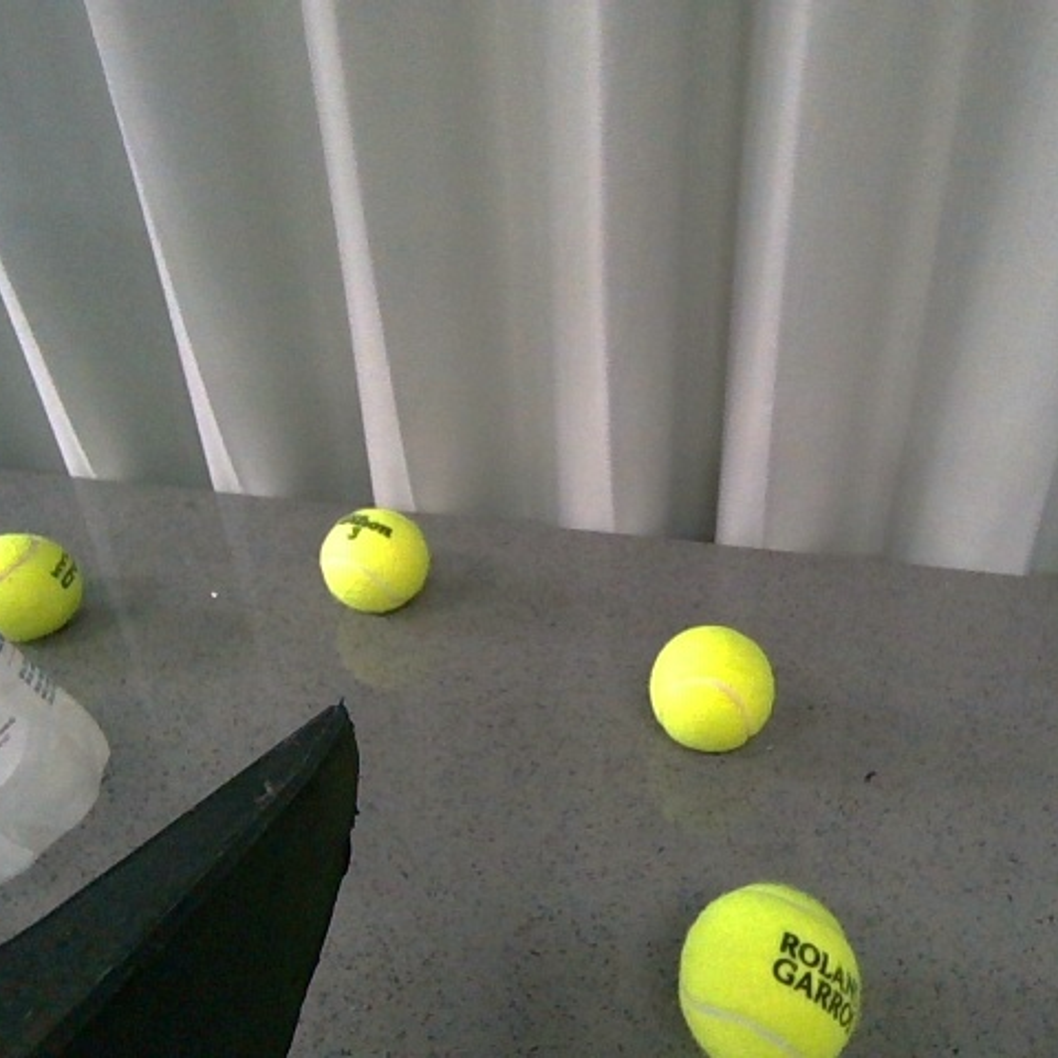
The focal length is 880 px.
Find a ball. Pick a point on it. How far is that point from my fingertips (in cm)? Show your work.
Where the fingertips would meet: at (706, 736), depth: about 10.0 cm
Ball: at (770, 970), depth: about 31.6 cm
Ahead = object depth - fingertip depth = 31.6 - 10.0 = 21.6 cm
Right of the fingertips: about 4.0 cm
Down from the fingertips: about 13.4 cm
Total distance = sqrt(ahead^2 + right^2 + down^2) = sqrt(21.6^2 + 4.0^2 + 13.4^2) = 25.7 cm
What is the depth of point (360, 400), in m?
0.688
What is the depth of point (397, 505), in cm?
71.4
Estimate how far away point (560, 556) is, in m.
0.663
